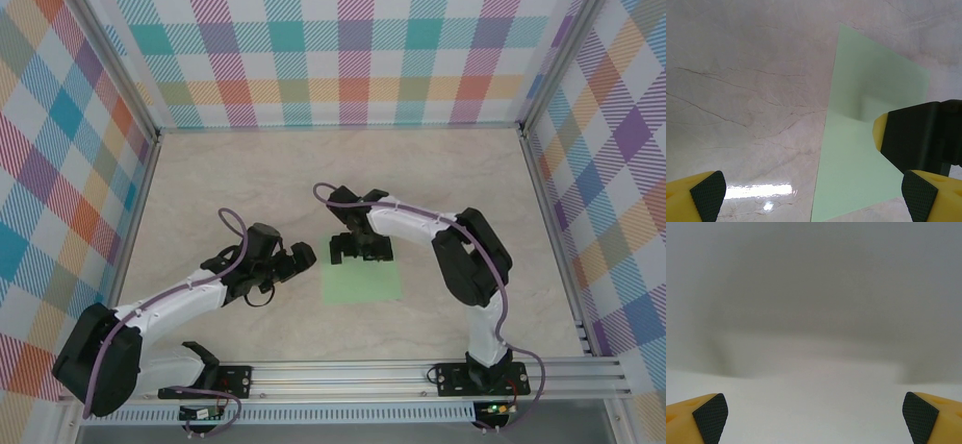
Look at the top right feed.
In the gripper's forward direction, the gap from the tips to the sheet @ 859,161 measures 9.5 centimetres.
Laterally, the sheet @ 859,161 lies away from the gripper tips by 5.6 centimetres to the right.
